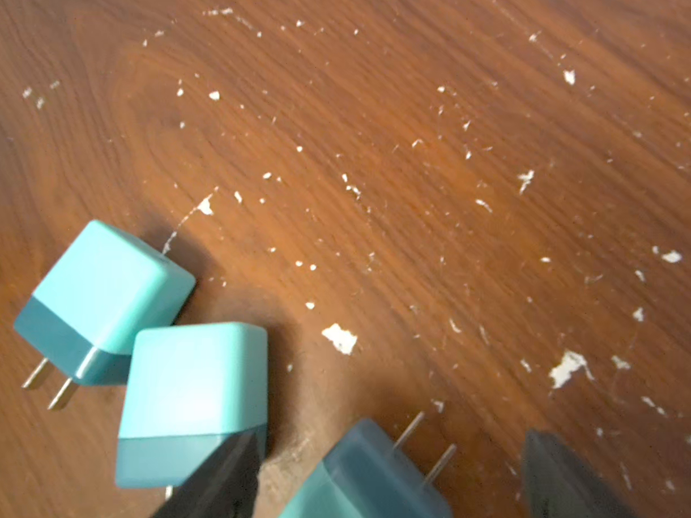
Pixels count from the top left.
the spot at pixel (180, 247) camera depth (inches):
6.8
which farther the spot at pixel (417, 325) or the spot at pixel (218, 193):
spot at pixel (218, 193)
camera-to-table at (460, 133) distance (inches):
6.4
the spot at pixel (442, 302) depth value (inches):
5.8
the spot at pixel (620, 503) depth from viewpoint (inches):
2.6
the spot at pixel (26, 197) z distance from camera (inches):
7.6
